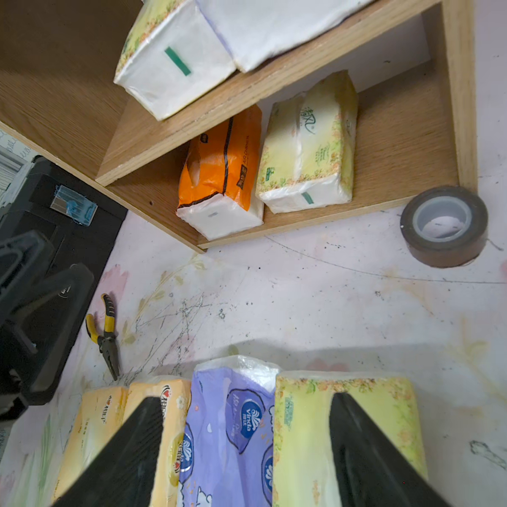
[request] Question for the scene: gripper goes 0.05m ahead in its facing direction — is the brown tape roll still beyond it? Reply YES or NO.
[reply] YES
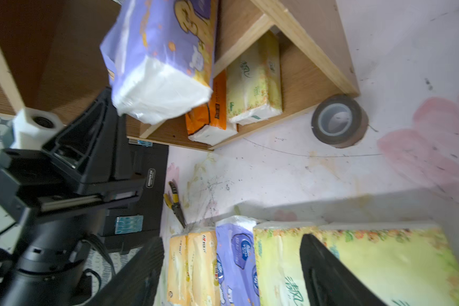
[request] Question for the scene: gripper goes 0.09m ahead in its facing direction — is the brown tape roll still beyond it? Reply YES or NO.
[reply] YES
